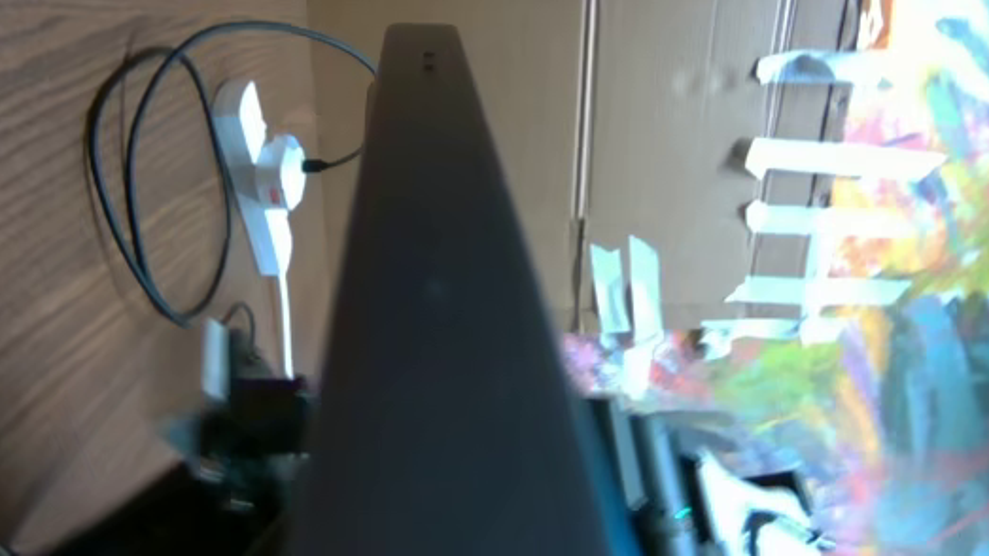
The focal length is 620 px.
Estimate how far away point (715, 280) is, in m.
1.104
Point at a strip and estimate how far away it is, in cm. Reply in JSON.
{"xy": [776, 156], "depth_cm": 103.4}
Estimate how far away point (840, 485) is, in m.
1.255
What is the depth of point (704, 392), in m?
1.178
